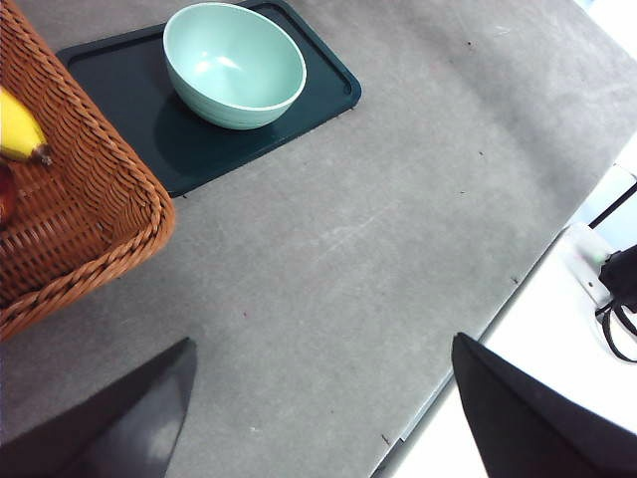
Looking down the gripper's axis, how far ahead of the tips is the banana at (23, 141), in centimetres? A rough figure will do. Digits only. 19
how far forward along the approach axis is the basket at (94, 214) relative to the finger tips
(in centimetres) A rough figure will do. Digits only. 21
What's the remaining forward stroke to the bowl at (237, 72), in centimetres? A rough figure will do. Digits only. 37
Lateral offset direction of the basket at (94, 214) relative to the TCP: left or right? left
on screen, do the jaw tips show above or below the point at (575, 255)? below
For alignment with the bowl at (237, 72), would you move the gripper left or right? left
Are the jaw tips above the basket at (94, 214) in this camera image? no
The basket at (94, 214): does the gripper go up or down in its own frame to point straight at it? down
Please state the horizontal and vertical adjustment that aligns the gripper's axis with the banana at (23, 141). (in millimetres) left 198, up 27
